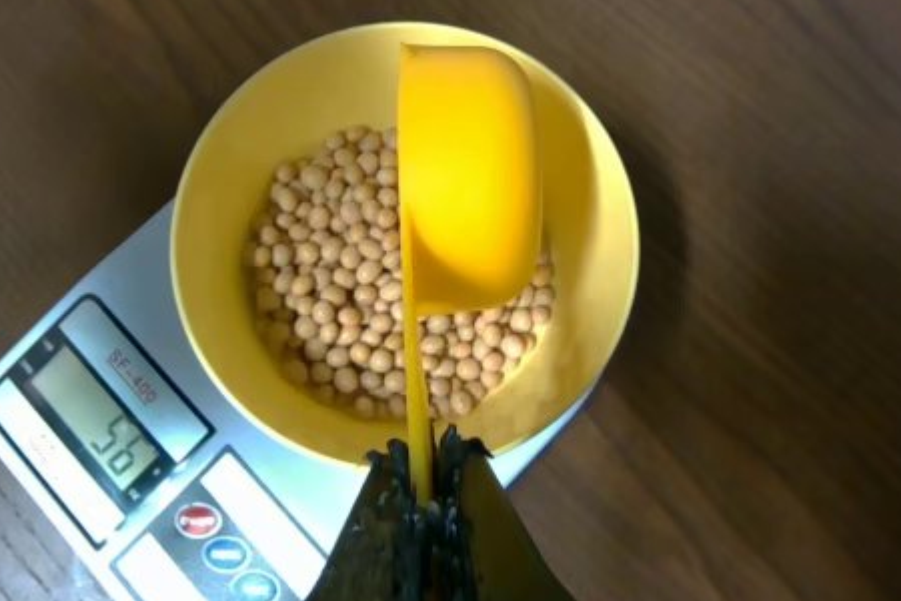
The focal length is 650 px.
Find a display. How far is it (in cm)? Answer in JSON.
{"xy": [67, 385], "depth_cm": 22.1}
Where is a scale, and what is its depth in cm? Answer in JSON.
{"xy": [197, 511], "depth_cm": 21.1}
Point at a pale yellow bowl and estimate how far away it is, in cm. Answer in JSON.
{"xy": [325, 87], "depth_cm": 19.1}
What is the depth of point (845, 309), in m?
0.245
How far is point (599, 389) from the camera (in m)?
0.238
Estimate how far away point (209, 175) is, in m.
0.175
